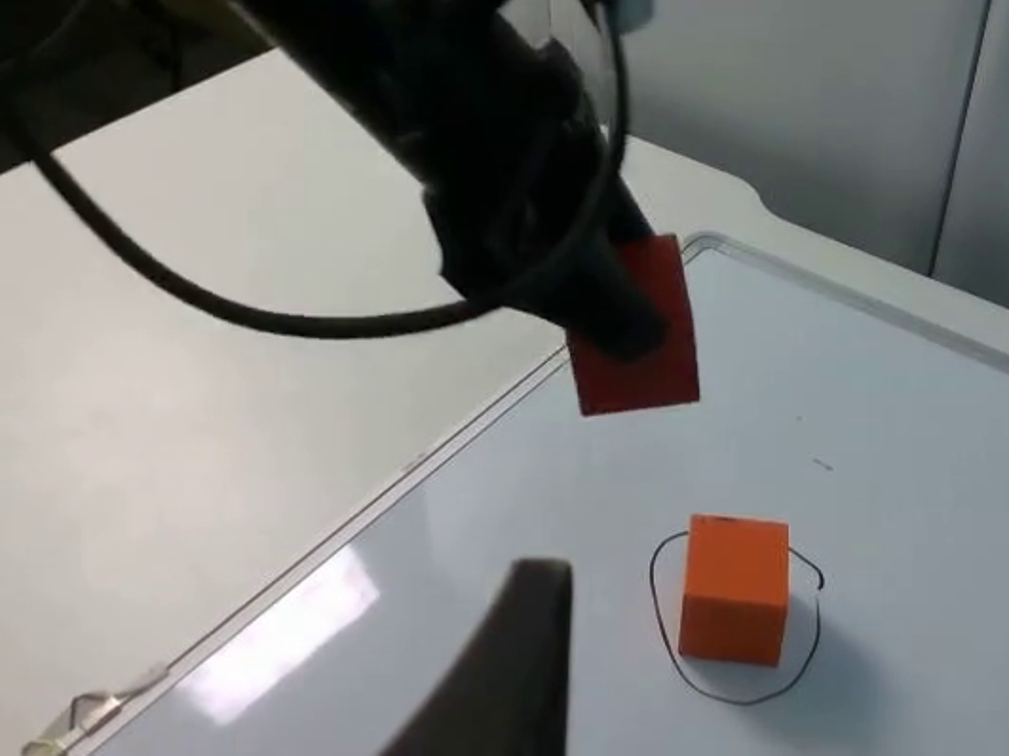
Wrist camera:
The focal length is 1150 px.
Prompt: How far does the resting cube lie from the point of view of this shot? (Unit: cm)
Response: 54.4 cm

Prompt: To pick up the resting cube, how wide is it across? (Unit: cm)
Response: 4.8 cm

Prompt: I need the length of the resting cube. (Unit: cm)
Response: 6.8 cm

